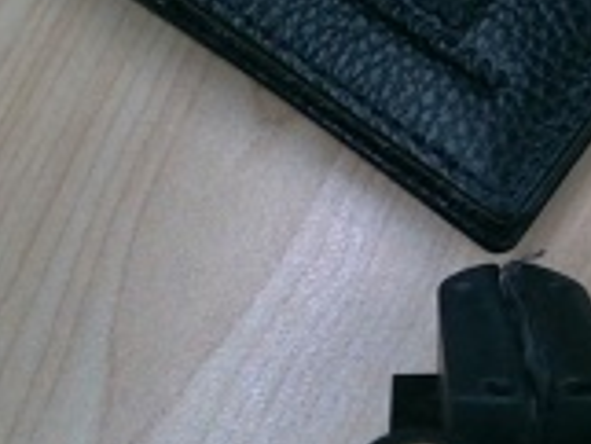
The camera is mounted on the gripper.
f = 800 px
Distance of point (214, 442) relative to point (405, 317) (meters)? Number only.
0.034
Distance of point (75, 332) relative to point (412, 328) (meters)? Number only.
0.051
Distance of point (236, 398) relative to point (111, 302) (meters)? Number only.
0.024
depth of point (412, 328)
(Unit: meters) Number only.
0.118
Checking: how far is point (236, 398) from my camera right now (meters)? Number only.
0.119
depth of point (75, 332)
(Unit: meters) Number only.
0.126
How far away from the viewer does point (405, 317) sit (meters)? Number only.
0.119
